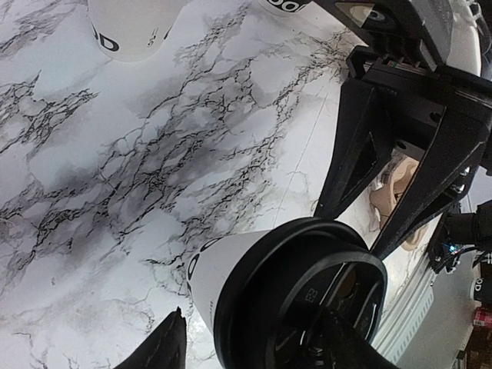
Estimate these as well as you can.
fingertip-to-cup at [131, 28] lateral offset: Left: 0.080 m
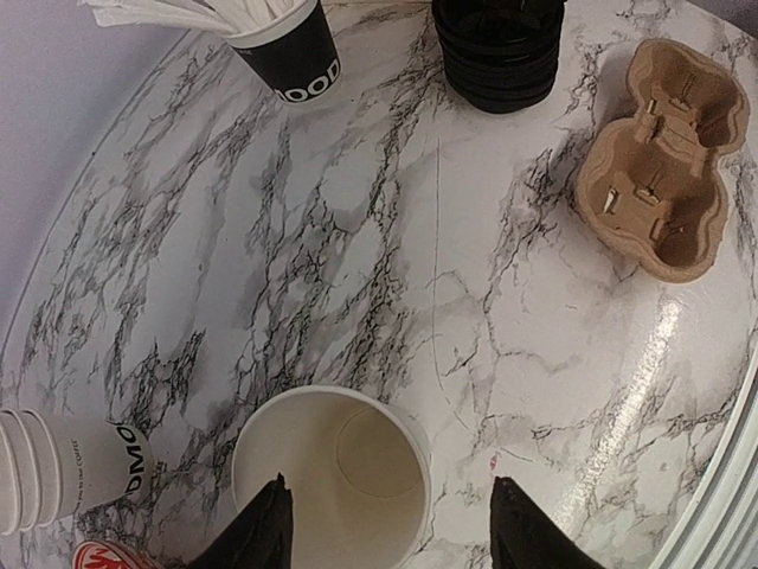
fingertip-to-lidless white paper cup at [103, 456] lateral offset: Left: 0.213 m
